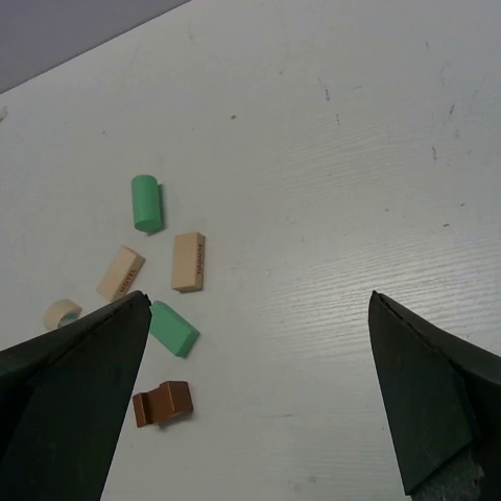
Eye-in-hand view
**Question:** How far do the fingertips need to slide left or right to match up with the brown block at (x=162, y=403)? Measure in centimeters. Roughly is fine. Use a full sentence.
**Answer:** Centering the tool tip on the brown block at (x=162, y=403) calls for a sideways translation of 10 centimeters to the left.

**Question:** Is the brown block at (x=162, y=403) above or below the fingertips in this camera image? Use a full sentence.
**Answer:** In the camera image, the brown block at (x=162, y=403) is below the fingertips.

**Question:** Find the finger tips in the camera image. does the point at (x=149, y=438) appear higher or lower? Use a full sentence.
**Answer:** In the camera image, the point at (x=149, y=438) appears lower than the finger tips.

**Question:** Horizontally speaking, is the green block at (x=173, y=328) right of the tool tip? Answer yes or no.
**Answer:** no

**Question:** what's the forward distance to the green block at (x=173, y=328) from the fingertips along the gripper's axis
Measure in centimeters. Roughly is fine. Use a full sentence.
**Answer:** The green block at (x=173, y=328) lies ahead of the gripper tips, along the gripper axis, by 12 centimeters.

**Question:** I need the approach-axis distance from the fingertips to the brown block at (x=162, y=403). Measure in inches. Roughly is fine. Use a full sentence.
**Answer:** For the fingertips to be even with the brown block at (x=162, y=403), the arm must advance 2 inches.

